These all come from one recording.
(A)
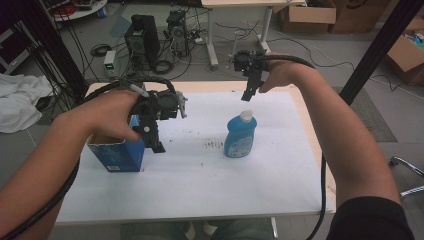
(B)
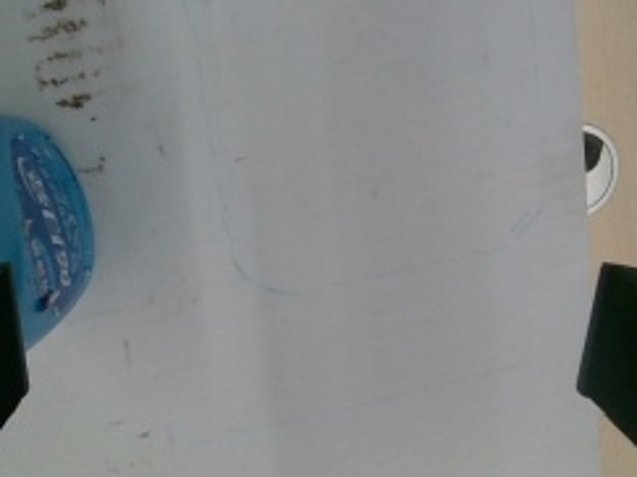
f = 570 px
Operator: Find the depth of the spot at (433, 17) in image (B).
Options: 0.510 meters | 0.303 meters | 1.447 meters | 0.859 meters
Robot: 0.303 meters
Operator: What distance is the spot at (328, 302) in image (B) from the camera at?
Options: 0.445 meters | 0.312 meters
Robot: 0.312 meters
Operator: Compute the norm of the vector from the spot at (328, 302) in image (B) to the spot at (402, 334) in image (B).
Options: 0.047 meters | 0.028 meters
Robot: 0.047 meters
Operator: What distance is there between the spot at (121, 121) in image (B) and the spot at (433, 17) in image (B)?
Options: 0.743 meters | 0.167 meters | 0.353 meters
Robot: 0.167 meters
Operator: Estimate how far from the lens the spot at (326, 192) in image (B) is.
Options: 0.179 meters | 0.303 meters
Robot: 0.303 meters
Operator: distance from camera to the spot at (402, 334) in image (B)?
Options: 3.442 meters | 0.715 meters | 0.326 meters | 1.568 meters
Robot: 0.326 meters
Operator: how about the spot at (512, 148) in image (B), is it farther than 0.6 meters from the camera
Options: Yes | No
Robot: No
